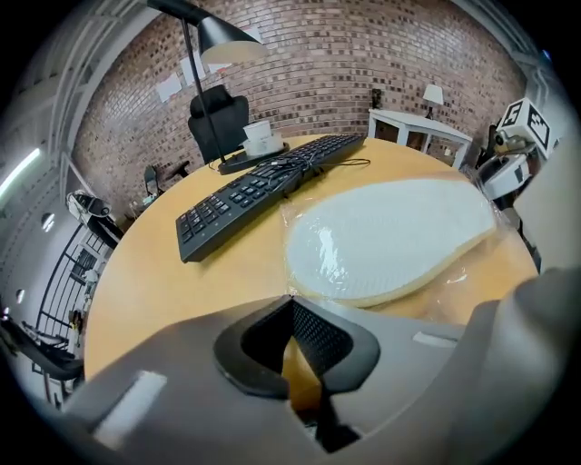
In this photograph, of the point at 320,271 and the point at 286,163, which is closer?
the point at 320,271

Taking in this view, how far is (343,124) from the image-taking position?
43.94 inches

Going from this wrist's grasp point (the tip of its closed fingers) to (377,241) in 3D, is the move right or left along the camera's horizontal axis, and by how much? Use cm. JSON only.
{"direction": "right", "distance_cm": 8.4}

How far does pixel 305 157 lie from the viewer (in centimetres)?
24.2

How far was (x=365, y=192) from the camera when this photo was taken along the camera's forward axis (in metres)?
0.163

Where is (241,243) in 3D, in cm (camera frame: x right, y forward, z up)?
(-6.1, 17.2, -1.8)

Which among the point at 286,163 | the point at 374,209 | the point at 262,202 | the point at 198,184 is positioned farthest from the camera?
the point at 198,184

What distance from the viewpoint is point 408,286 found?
10.1 cm

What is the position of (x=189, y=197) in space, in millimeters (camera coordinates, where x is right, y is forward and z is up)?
(-264, 311, 87)

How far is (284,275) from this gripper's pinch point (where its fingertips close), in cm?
2.8

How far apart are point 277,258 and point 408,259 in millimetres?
140

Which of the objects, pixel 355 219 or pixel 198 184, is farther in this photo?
pixel 198 184

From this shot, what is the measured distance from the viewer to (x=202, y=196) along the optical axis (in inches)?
11.41

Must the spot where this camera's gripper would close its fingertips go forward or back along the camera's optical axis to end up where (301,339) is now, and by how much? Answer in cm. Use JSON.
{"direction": "back", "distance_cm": 2.1}

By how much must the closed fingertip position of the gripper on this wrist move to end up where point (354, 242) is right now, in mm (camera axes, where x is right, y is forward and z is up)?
(59, 22, 41)

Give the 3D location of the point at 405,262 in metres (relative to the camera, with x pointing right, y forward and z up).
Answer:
(0.116, 0.111, -0.032)

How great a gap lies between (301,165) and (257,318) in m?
0.218

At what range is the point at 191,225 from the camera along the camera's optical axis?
0.182m

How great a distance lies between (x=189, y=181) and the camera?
0.406 metres

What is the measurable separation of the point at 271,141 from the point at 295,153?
0.108m

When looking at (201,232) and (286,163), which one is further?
(286,163)

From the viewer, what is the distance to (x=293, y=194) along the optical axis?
219 mm

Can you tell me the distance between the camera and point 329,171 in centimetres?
25.1

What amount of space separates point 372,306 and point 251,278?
0.407 ft

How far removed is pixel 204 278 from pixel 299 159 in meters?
0.246

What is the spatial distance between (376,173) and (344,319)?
264 mm

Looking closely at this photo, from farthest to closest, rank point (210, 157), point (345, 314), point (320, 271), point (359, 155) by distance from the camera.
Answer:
point (210, 157) → point (359, 155) → point (320, 271) → point (345, 314)
